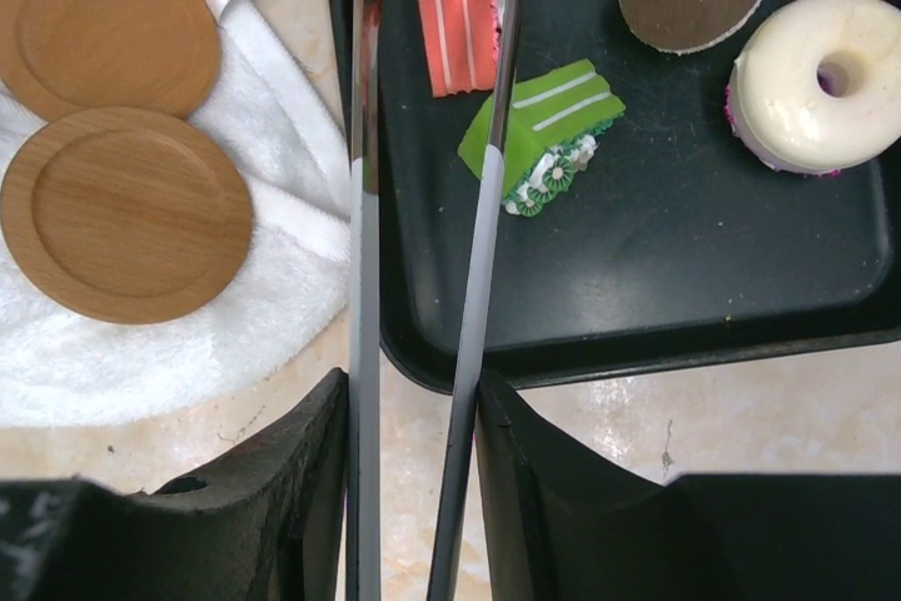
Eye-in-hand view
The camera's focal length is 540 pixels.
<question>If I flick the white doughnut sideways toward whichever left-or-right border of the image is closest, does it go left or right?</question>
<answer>right</answer>
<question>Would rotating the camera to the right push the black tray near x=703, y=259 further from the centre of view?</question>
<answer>no</answer>
